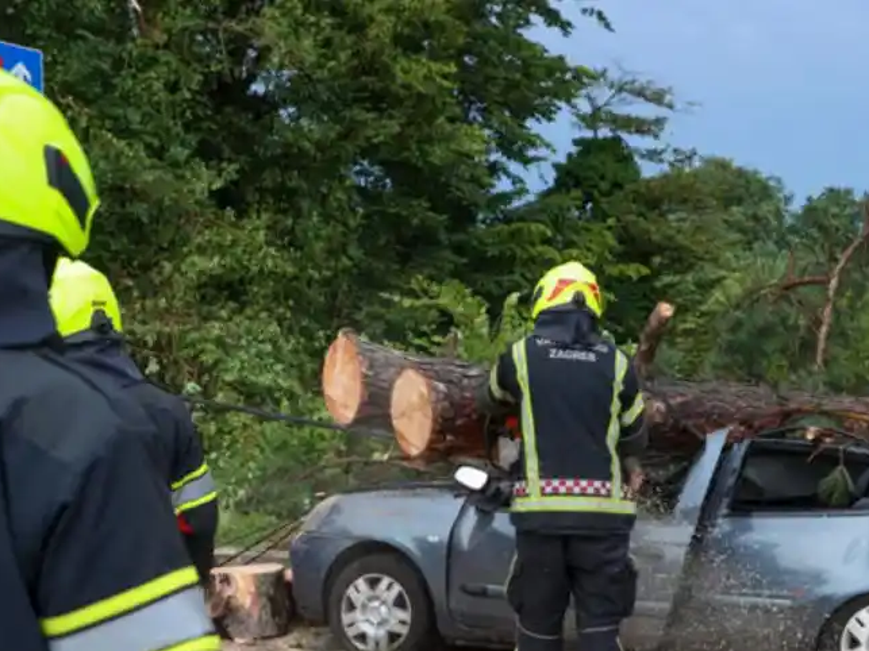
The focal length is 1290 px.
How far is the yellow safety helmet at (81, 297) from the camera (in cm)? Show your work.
Endpoints: (64, 257), (64, 337)
Real size: about 28.8 cm
Apparent size = 337 - 257 = 80 px
Distance = focal length * real size / apparent size = 1290 * 28.8 / 80 = 464.4 cm
